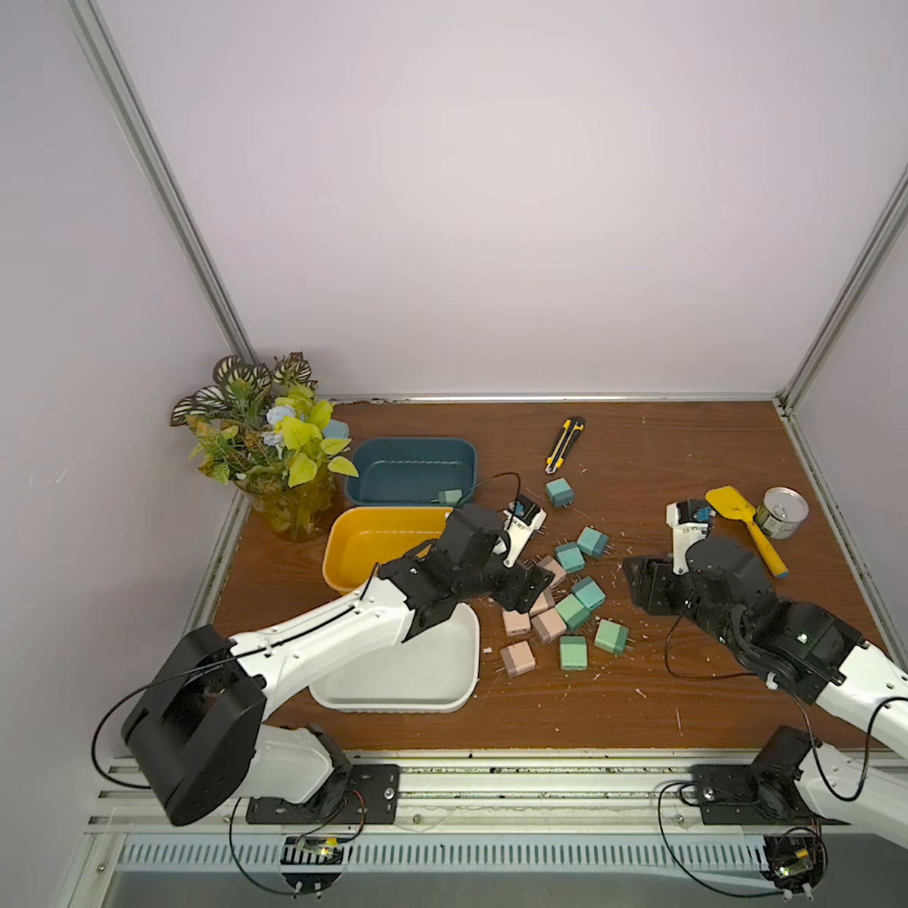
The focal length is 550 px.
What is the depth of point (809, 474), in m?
1.135
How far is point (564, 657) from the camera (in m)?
0.850
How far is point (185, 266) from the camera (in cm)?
96.8
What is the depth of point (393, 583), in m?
0.594
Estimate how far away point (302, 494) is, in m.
0.972
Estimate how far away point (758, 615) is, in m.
0.551
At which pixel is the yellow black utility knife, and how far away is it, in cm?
(571, 429), 115.6 cm
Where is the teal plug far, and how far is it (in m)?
(561, 492), 1.041 m
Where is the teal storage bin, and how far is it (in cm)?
(389, 470), 110.5 cm
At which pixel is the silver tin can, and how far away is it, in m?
(782, 508), 0.975 m
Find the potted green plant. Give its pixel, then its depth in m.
(272, 436), 0.826 m
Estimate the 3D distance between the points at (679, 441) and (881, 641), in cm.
48.8
